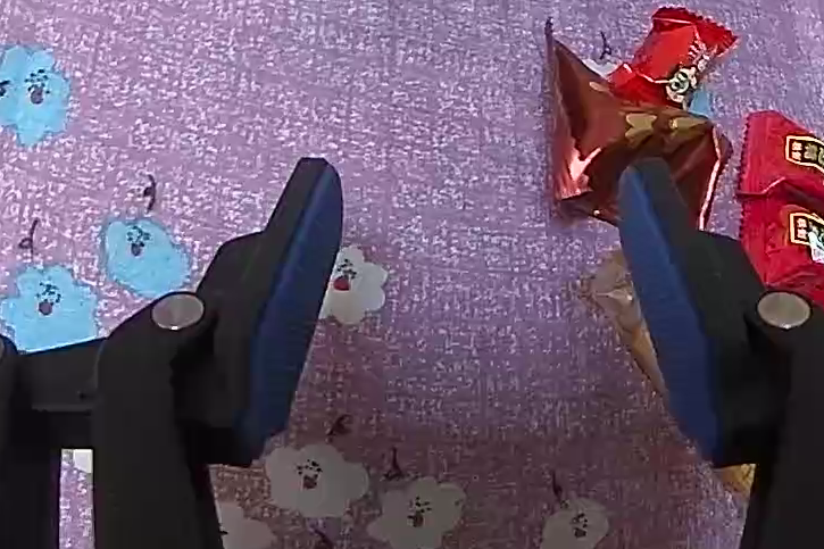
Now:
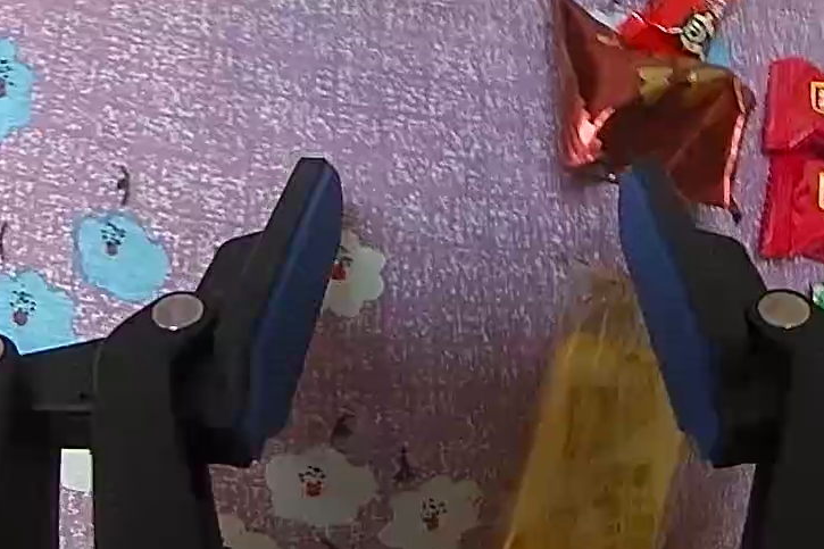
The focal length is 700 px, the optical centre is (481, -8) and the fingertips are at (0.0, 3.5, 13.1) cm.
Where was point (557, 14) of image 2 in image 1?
[553, 60]
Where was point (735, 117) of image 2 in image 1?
[713, 163]
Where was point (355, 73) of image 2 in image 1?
[367, 104]
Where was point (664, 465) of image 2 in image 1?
[637, 479]
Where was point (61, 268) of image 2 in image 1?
[88, 265]
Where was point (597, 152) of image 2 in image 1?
[585, 187]
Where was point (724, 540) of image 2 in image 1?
out of view
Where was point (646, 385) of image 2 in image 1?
[621, 403]
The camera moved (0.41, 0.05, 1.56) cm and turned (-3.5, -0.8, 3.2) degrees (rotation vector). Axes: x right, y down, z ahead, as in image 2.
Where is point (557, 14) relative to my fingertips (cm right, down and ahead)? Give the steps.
Same point in image 1: (553, 60)
Lens distortion: small
Corrected for the turn = (553, 60) rotated by (3.5, 0.8, -3.2) degrees = (565, 13)
Shift in x = 565 − 557 = 8 px, too small to triangulate
Depth by eye ≈ 15.9 cm
Right of the camera = (x − centre x) × depth ÷ focal length = (557 − 481) × 15.9 ÷ 700 = 1.7 cm
Down from the camera = (y − centre y) × depth ÷ focal length = (14 − (-8)) × 15.9 ÷ 700 = 0.5 cm
From the fingertips = (right, down, depth) − fingertips = (1.7, 0.5, 15.9) − (0.0, 3.5, 13.1) = (1.7, -3.0, 2.8) cm
Between the fingers? no
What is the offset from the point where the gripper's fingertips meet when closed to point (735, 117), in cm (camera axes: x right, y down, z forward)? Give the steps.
Same point in image 1: (713, 163)
Lens distortion: too large to triangulate
Depth by eye ≈ 15.0 cm
Right of the camera ≈ 5.8 cm
Down from the camera ≈ 2.8 cm
From the fingertips = (right, down, depth) − fingertips = (5.8, 2.8, 15.0) − (0.0, 3.5, 13.1) = (5.8, -0.7, 1.9) cm
Between the fingers? no
